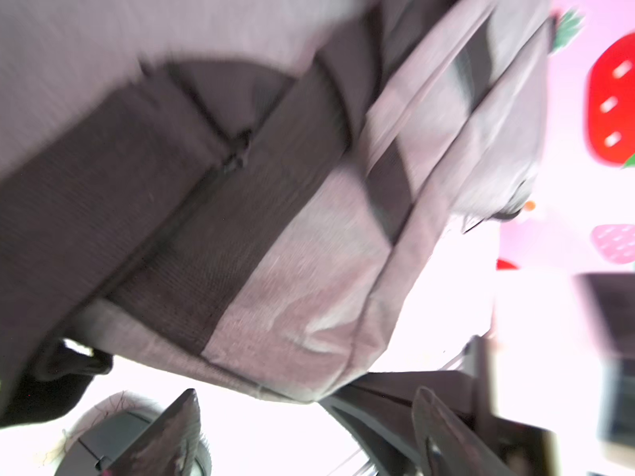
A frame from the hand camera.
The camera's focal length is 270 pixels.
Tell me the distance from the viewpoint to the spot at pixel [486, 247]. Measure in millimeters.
About 487 mm.
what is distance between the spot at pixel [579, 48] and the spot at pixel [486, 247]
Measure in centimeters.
approx 33.3 cm
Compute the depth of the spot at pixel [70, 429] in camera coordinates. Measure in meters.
Looks like 0.151 m.
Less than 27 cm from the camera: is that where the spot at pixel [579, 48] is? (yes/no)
No.
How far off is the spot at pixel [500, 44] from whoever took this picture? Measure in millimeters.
Looks like 231 mm.
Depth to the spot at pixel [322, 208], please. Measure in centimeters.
14.7 cm or so.
